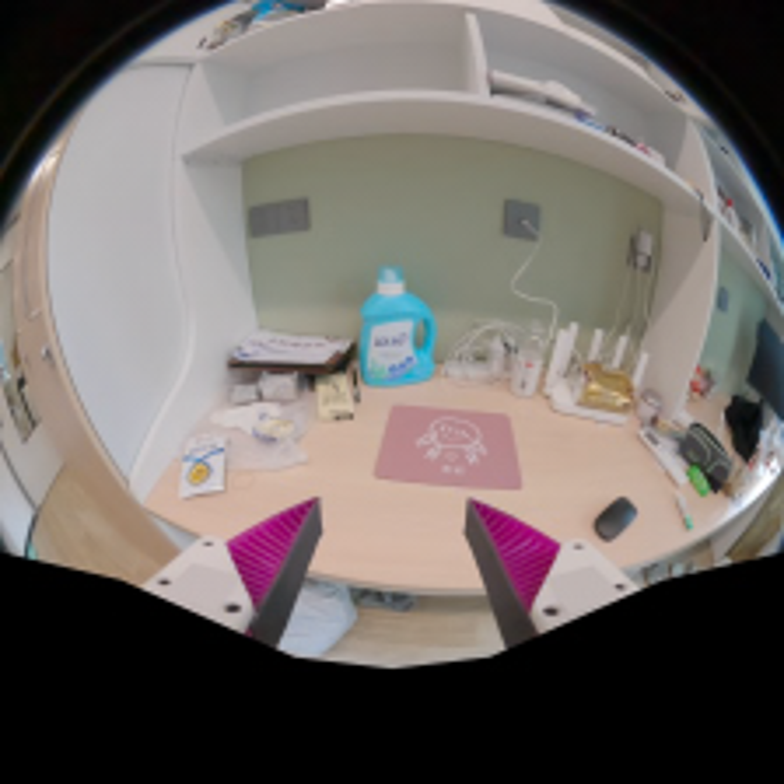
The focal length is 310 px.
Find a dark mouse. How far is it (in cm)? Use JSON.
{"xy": [617, 519], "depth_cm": 37.4}
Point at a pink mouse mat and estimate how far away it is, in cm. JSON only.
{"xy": [446, 442], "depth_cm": 58.0}
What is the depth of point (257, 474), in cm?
50.3
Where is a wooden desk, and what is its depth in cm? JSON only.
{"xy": [369, 526], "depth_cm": 42.8}
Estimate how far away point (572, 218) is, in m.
0.566
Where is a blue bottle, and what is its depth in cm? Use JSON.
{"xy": [397, 330], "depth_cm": 66.6}
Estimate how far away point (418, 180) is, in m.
0.582
